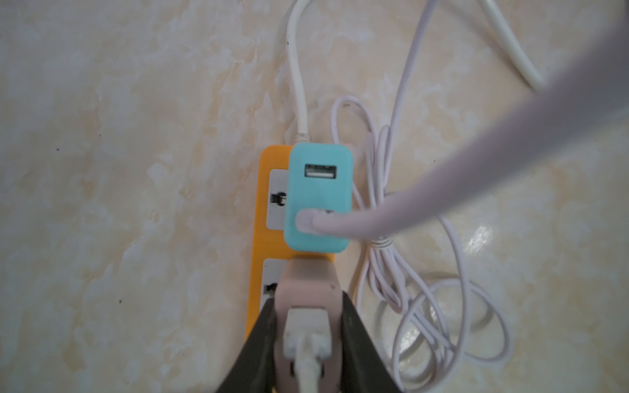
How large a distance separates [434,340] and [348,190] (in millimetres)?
131

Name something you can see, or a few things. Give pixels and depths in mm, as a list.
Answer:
- pale pink plastic charger adapter [306, 283]: 82 mm
- teal adapter [317, 201]: 84 mm

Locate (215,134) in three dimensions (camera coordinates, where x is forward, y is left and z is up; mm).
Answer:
(166, 69, 38)

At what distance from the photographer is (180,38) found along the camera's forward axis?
17.4 cm

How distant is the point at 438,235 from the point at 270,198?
0.392 feet

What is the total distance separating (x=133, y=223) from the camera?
0.162 m

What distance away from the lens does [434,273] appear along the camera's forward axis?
152mm

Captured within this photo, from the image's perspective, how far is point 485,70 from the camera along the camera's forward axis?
0.163m

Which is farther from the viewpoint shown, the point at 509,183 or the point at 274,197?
the point at 509,183

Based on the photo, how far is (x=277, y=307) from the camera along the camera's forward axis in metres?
0.081

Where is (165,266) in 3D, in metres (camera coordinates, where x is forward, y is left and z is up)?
(0.158, 0.102, -0.053)

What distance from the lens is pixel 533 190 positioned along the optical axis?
0.509 feet

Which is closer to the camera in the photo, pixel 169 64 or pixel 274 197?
pixel 274 197

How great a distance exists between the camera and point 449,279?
14.9cm

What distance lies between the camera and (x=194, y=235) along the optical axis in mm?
159

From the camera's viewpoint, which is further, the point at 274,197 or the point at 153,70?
the point at 153,70

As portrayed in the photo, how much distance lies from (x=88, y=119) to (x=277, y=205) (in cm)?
16.9

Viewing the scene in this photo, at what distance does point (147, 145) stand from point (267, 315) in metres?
0.154
